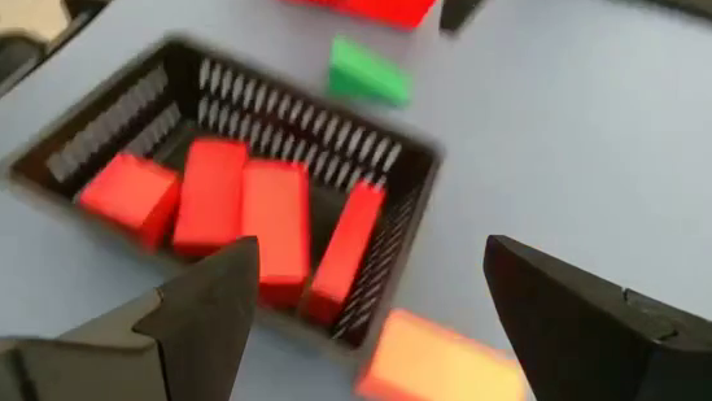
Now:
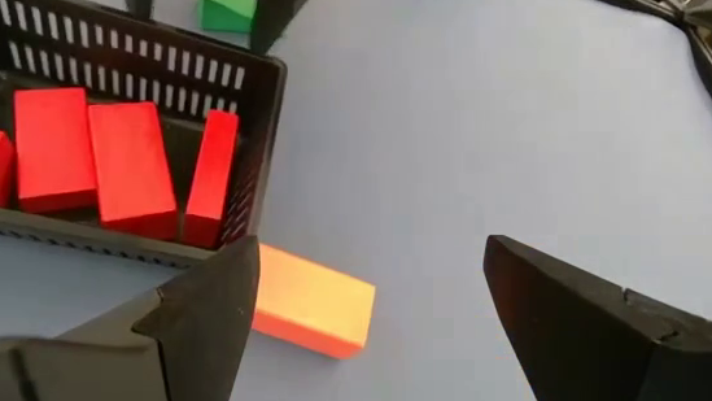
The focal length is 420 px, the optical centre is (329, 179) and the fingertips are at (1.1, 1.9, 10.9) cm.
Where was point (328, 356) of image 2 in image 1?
out of view
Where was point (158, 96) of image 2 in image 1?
[311, 161]
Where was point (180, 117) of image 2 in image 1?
[326, 185]
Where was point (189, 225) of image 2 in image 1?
[313, 296]
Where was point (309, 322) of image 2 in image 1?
out of view
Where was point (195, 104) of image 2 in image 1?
[343, 173]
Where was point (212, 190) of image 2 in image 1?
[343, 263]
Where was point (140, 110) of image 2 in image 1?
[290, 171]
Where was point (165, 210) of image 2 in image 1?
[293, 277]
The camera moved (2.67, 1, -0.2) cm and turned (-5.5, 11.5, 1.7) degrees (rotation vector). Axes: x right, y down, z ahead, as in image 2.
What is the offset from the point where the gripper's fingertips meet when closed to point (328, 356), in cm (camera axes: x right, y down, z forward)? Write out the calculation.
Same point in image 1: out of view, so can't triangulate
Estimated depth: about 19.3 cm
Right of the camera = (x - centre x) * depth / focal length = (328 - 329) * 19.3 / 420 = 0.0 cm
Down from the camera = (y - centre y) * depth / focal length = (356 - 179) * 19.3 / 420 = 8.1 cm
Offset = (right, down, depth) - fingertips = (0.0, 8.1, 19.3) - (1.1, 1.9, 10.9) = (-1.1, 6.2, 8.4) cm
Between the fingers? no
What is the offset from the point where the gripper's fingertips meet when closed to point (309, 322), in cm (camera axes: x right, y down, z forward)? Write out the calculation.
Same point in image 1: out of view, so can't triangulate
Estimated depth: about 17.0 cm
Right of the camera = (x - centre x) * depth / focal length = (309 - 329) * 17.0 / 420 = -0.8 cm
Down from the camera = (y - centre y) * depth / focal length = (322 - 179) * 17.0 / 420 = 5.8 cm
Offset = (right, down, depth) - fingertips = (-0.8, 5.8, 17.0) - (1.1, 1.9, 10.9) = (-1.9, 3.9, 6.1) cm
Between the fingers? no
